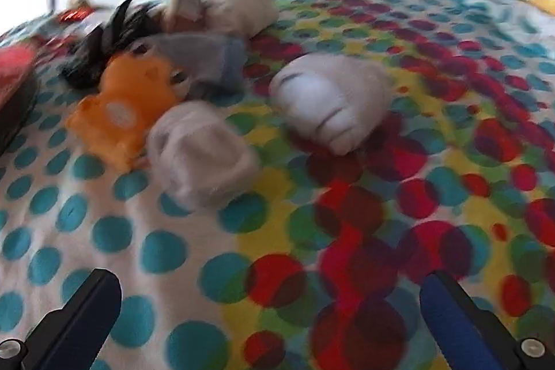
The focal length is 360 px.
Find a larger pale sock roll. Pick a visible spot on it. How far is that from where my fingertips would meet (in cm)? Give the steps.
Where the fingertips would meet: at (273, 268), depth ~ 12.9 cm
Larger pale sock roll: at (332, 99), depth ~ 15.9 cm
Forward = object depth - fingertip depth = 15.9 - 12.9 = 3.0 cm
Right of the fingertips ~ 2.7 cm
Down from the fingertips ~ -6.9 cm
Distance = sqrt(forward**2 + right**2 + down**2) = sqrt(3.0**2 + 2.7**2 + (-6.9)**2) = 8.0 cm
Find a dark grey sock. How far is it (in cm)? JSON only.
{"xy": [202, 61], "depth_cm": 23.0}
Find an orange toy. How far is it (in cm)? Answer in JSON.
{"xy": [124, 104], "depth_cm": 18.1}
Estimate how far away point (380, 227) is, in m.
0.15
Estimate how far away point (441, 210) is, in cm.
15.0
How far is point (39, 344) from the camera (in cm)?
6.4
